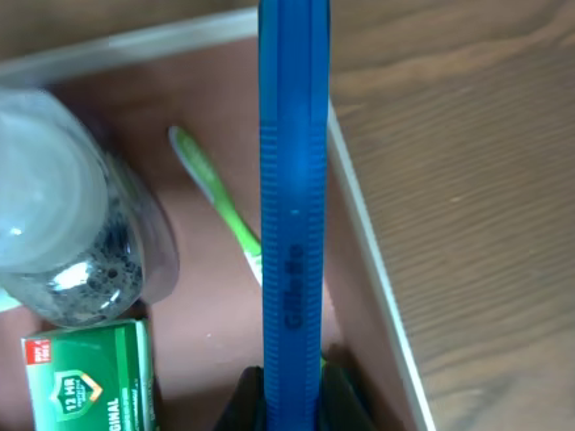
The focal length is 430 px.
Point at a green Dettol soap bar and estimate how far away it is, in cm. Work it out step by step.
Position in the image: (88, 363)
Endpoints: (32, 409), (151, 395)
Span in pixels = sqrt((151 - 32)^2 + (409 - 395)^2) = 120 px
True span ≈ 5.1 cm
Depth = focal length * true span / span in pixels = 430 * 5.1 / 120 = 18.3 cm
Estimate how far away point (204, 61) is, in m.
0.176
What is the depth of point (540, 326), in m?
0.256
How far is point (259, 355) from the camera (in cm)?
23.2
